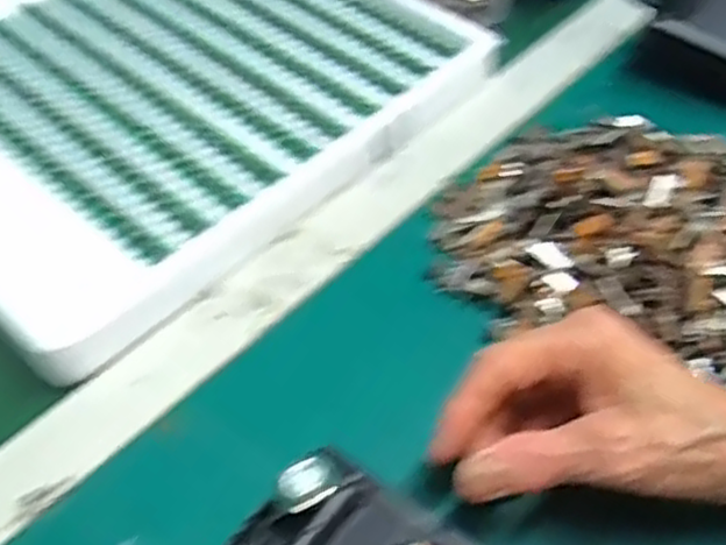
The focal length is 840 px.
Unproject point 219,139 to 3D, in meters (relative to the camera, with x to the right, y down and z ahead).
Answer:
(-0.081, -0.076, 0.484)

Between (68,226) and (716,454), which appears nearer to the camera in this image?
(716,454)

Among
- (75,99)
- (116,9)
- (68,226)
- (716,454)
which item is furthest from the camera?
(116,9)

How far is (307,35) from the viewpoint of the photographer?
0.552 m

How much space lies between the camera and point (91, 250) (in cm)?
43.1

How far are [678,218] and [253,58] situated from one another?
0.284m

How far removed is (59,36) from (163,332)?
0.250 m

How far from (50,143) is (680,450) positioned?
0.374 m

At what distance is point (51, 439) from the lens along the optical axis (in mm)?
387

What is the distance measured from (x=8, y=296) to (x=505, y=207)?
244 millimetres

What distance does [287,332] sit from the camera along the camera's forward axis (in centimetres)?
39.6

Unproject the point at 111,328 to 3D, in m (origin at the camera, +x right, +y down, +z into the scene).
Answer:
(-0.117, 0.026, 0.404)

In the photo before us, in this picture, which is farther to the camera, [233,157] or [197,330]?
[233,157]

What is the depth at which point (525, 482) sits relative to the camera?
0.305 meters

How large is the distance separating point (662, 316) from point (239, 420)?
197 millimetres

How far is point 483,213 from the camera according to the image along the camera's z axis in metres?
0.439

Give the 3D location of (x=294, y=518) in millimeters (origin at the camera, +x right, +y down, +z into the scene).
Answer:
(-24, 89, 312)

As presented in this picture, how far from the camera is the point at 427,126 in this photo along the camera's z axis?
1.618 ft

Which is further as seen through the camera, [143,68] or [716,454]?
[143,68]

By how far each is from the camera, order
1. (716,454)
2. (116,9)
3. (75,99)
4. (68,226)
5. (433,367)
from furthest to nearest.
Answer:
(116,9) → (75,99) → (68,226) → (433,367) → (716,454)

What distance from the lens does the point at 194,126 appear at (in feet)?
1.614

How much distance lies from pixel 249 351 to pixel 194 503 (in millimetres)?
71

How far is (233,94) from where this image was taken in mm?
511
